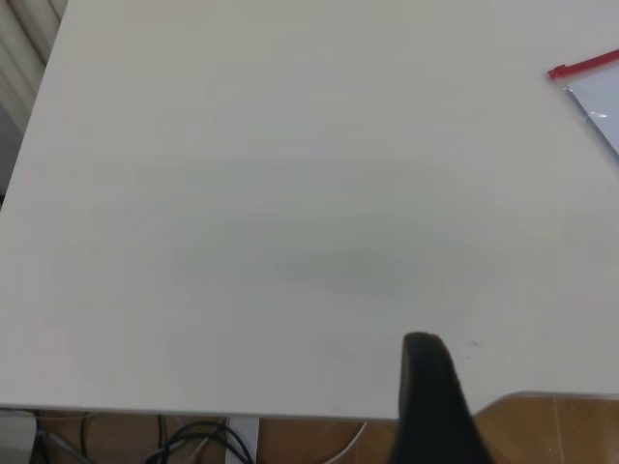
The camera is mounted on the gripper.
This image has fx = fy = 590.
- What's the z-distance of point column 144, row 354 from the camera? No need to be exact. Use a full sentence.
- The range from the camera to point column 144, row 354 is 18 inches.
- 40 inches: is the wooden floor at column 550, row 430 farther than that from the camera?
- Yes.
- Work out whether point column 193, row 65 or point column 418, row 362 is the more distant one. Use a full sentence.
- Of point column 193, row 65 and point column 418, row 362, the more remote from the camera is point column 193, row 65.
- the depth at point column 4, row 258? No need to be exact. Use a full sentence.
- Point column 4, row 258 has a depth from the camera of 20 inches.
